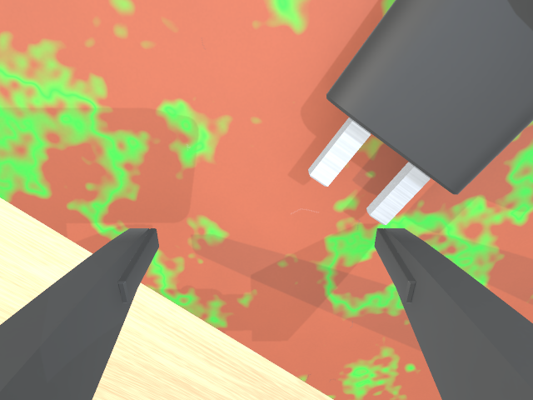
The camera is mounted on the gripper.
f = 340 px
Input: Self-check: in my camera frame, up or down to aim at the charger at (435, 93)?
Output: up
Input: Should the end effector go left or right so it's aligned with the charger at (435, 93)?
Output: right
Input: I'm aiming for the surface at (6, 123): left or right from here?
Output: left
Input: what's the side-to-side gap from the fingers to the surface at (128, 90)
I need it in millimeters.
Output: 38 millimetres left
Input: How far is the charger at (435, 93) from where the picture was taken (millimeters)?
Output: 77 millimetres
